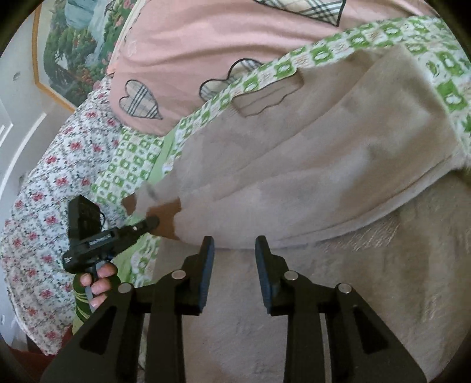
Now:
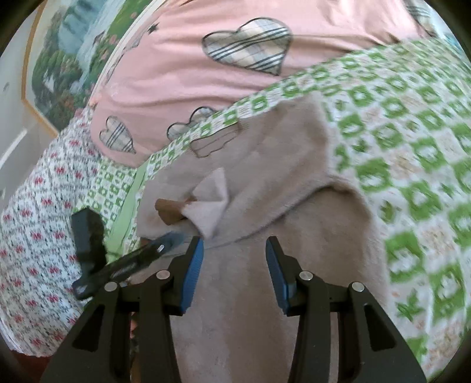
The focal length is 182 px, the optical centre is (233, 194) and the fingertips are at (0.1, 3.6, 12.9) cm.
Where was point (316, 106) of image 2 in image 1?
[412, 60]
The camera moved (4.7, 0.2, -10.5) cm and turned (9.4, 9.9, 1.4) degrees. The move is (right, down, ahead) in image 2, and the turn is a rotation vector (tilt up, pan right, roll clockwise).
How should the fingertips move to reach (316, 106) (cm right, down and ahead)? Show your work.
In image 1: (412, 60)
Lens distortion: too large to triangulate
Estimated depth ≈ 24.3 cm
Right of the camera ≈ 13.3 cm
Down from the camera ≈ -14.0 cm
Offset = (right, down, depth) − fingertips = (13.3, -14.0, 24.3) − (0.1, 3.6, 12.9) = (13.2, -17.6, 11.4) cm
Would closing now pinch that exact spot? no
